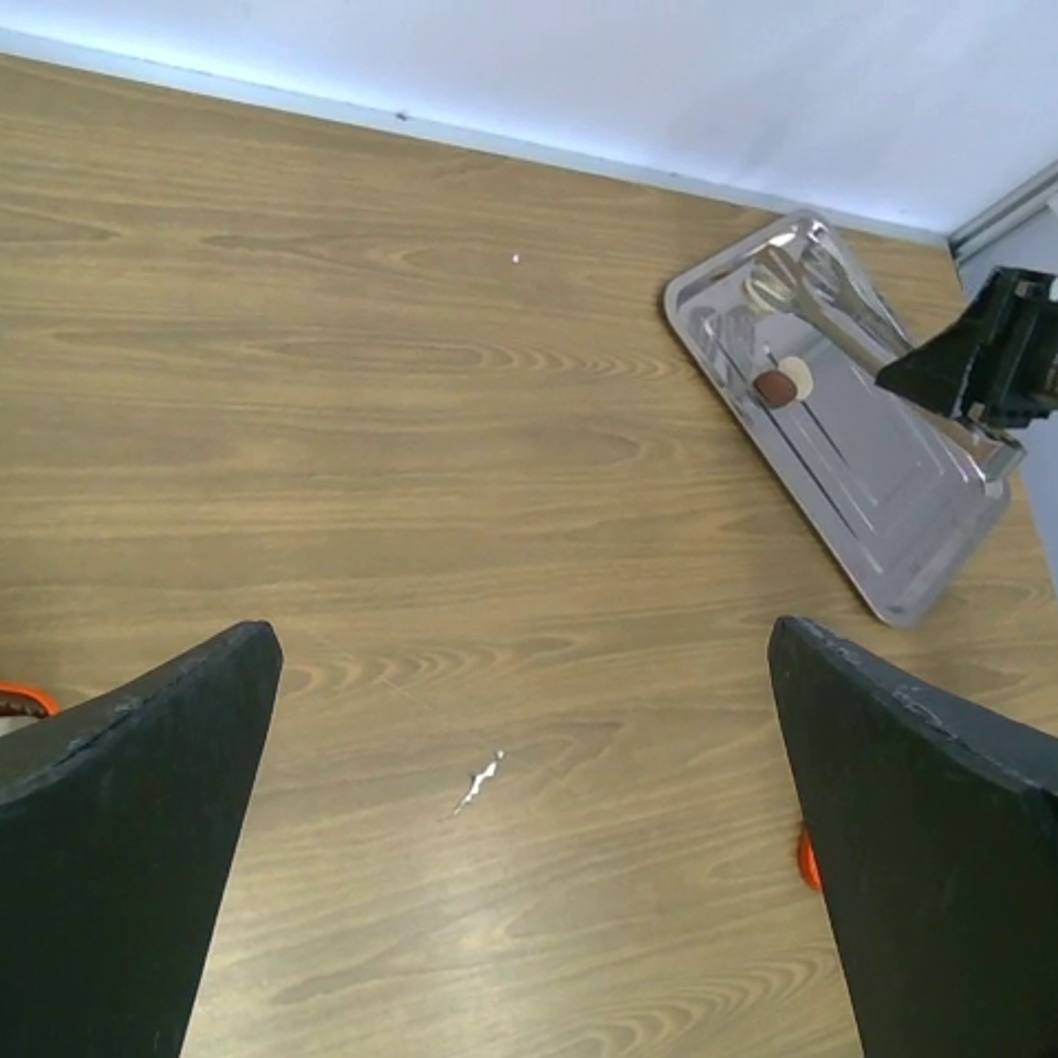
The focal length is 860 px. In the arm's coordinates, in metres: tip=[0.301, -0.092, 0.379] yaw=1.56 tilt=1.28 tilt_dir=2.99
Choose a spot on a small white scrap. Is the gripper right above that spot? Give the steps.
Small white scrap: at (474, 787)
Spot straight below the gripper: (242, 791)
Gap right in the image ≈ 0.136 m
Gap up in the image ≈ 0.005 m
Image right, in the arm's axes = (cos(yaw), sin(yaw)) = (cos(1.56), sin(1.56)) = (0.011, 1.000)
Image up, in the arm's axes = (-sin(yaw), cos(yaw)) = (-1.000, 0.011)
Move = gap right * image right + gap up * image up = 0.136 * (0.011, 1.000) + 0.005 * (-1.000, 0.011) = (-0.004, 0.136) m
Goal = tip + move = (0.301, -0.092) + (-0.004, 0.136) = (0.297, 0.044) m
Length of the move = sqrt((-0.004)^2 + 0.136^2) = 0.136 m
Lined up (within 0.02 m)? 0.136 >= 0.02, so no
